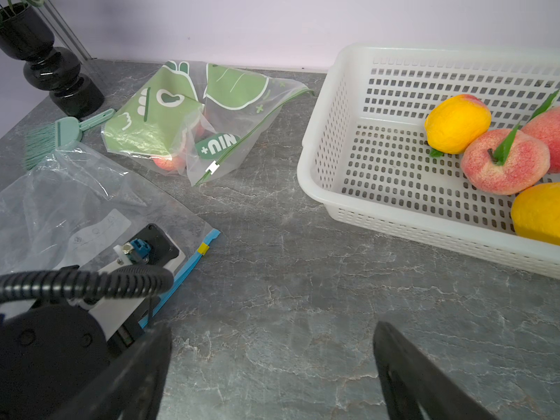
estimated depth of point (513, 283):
27.3 cm
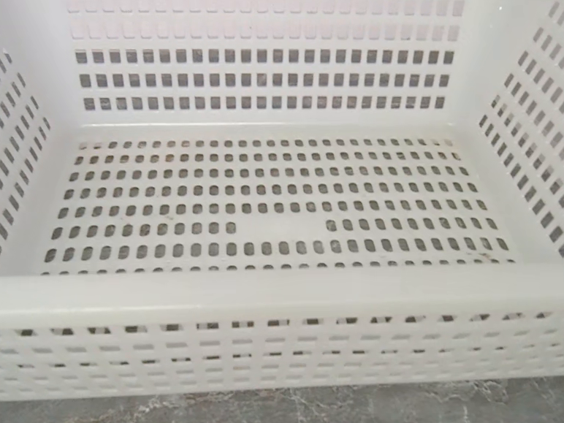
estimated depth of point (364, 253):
26.8 cm
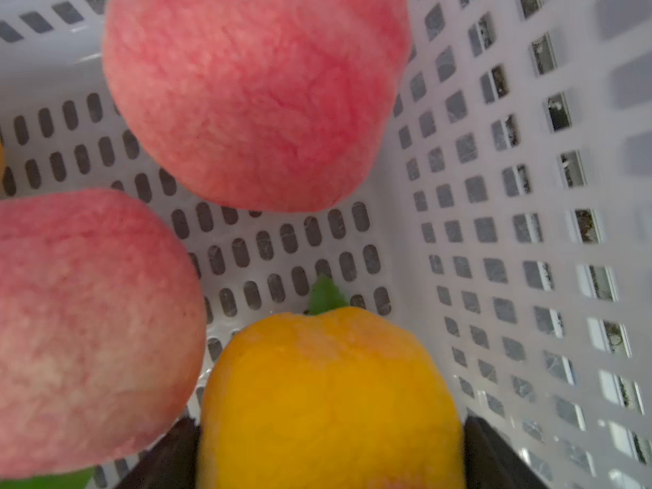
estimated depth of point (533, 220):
8.1 cm
